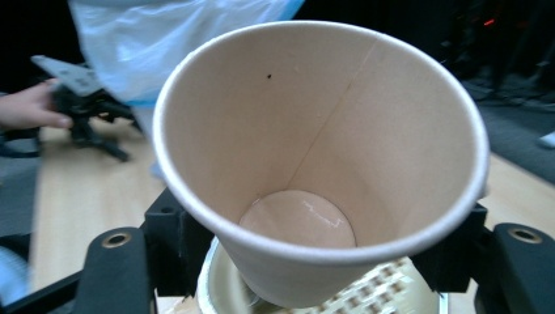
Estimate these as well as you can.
### Could you estimate how far pixel (92, 192) is from the camera?
A. 89 mm
B. 191 mm
C. 410 mm
D. 878 mm
C

### Report the depth value at pixel (115, 115).
A. 3511 mm
B. 919 mm
C. 470 mm
D. 1796 mm
C

### is pixel (484, 98) further away than 680 mm from cam
A. Yes
B. No
A

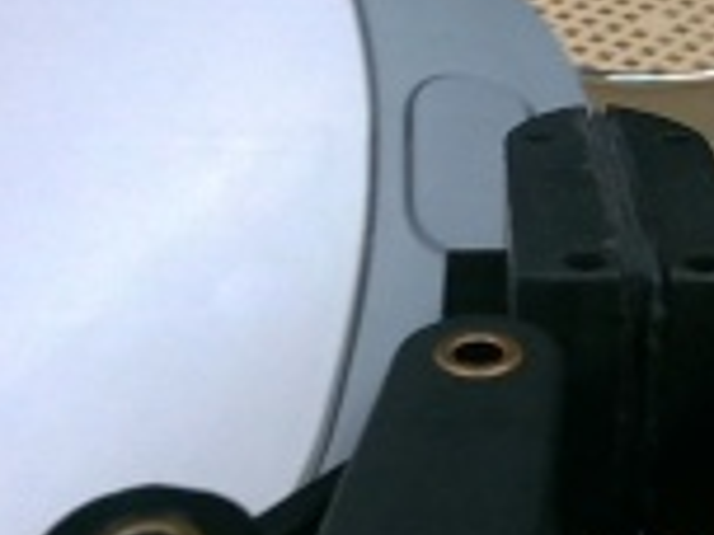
### Could you estimate how far pixel (636, 312) is from the camera?
A. 50 mm
B. 253 mm
C. 147 mm
D. 86 mm
D

### Report the depth value at pixel (11, 401).
A. 28 mm
B. 131 mm
C. 61 mm
D. 13 mm
B

### is pixel (96, 7) further away than 440 mm from cam
A. No
B. Yes
A

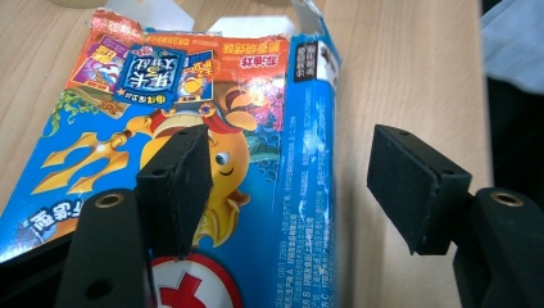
### Could you estimate how far pixel (68, 62) is from the camera?
A. 118 mm
B. 167 mm
B

### Report the depth value at pixel (127, 143).
A. 67 mm
B. 101 mm
B

### is pixel (445, 239) further away than 40 mm from cam
A. No
B. Yes
B

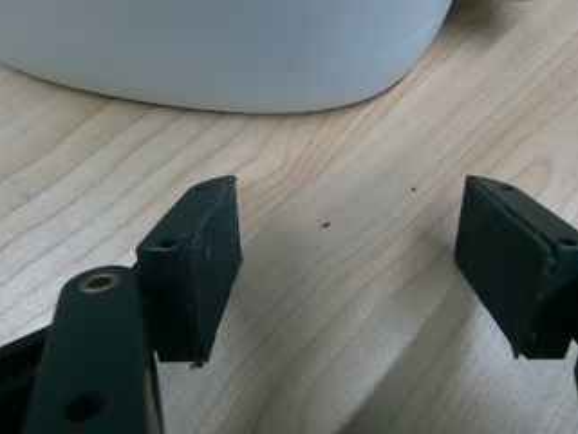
### Could you estimate how far pixel (116, 26) is from the camera?
A. 1000 mm
B. 108 mm
C. 476 mm
D. 226 mm
B

### Report the depth value at pixel (17, 369).
A. 127 mm
B. 66 mm
B

### is pixel (566, 322) further away than 100 mm from cam
A. Yes
B. No
B

